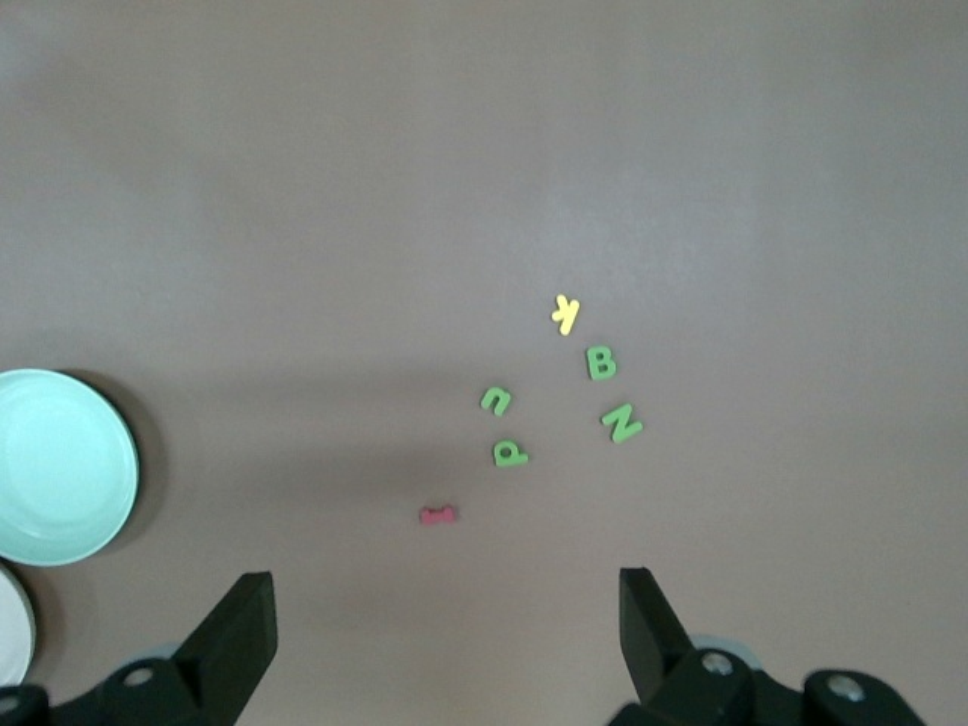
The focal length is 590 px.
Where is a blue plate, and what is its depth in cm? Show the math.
Location: (68, 457)
Endpoints: (68, 377), (68, 561)
Apparent size = 561 - 377 = 184 px
Physical size: about 18.7 cm
Distance from the camera = focal length * physical size / apparent size = 590 * 18.7 / 184 = 60.0 cm
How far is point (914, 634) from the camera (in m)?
0.590
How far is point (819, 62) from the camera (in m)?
0.535
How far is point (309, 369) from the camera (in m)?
0.582
